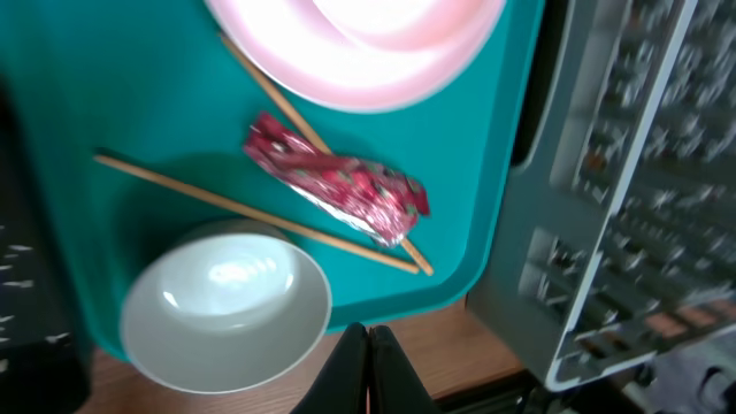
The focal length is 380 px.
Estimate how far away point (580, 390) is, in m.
0.458
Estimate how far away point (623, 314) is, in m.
0.371
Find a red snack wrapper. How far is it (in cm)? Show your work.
Location: (374, 199)
Endpoints: (248, 137), (417, 221)
Size in pixels = sqrt((417 - 248)^2 + (221 - 137)^2) = 189 px
Actual size: about 12.9 cm
Depth = focal length * actual size / size in pixels = 380 * 12.9 / 189 = 25.9 cm
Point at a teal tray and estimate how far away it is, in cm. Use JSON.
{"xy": [131, 85], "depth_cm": 19.9}
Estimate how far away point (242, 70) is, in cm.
21.5
